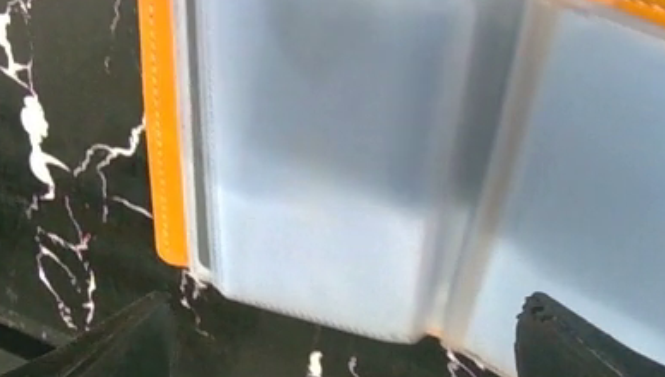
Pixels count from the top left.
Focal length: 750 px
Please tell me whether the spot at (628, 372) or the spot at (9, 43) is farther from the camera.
The spot at (9, 43).
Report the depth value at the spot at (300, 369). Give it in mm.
~230 millimetres.
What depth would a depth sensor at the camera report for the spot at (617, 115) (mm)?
~139 millimetres.
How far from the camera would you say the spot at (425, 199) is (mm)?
~164 millimetres.
